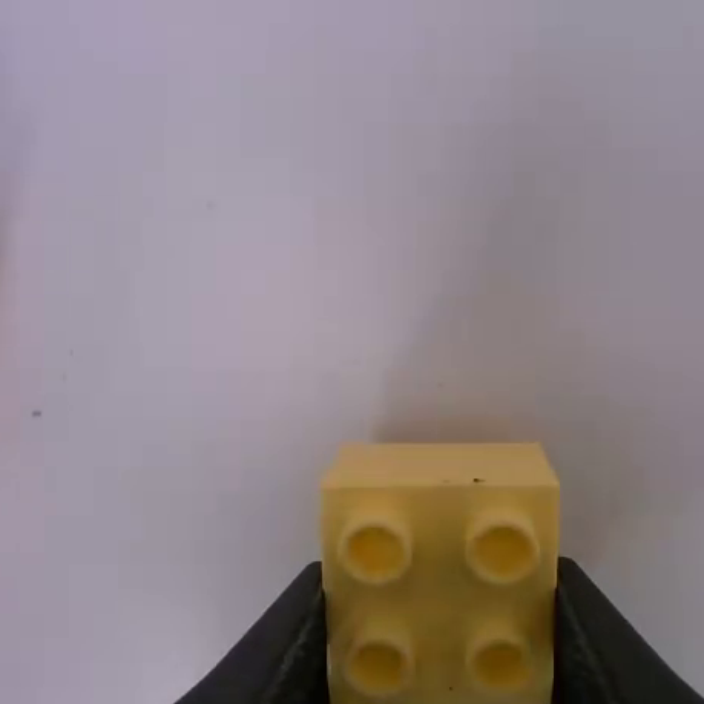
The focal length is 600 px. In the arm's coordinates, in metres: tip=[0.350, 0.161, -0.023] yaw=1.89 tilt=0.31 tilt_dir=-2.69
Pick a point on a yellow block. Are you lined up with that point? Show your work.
Yellow block: at (440, 615)
Going straight down, the gripper lands at: (443, 595)
Gap right in the image: about 0.000 m
Gap up in the image: about 0.004 m
Image right, in the arm's axes = (cos(yaw), sin(yaw)) = (cos(1.89), sin(1.89)) = (-0.314, 0.949)
Image up, in the arm's axes = (-sin(yaw), cos(yaw)) = (-0.949, -0.314)
Move = gap right * image right + gap up * image up = 0.000 * (-0.314, 0.949) + 0.004 * (-0.949, -0.314) = (-0.004, -0.001) m
Target = tip + move = (0.350, 0.161) + (-0.004, -0.001) = (0.346, 0.160) m
Distance to move = sqrt((-0.004)^2 + (-0.001)^2) = 0.004 m
Lined up (within 0.02 m)? 0.004 < 0.02, so yes
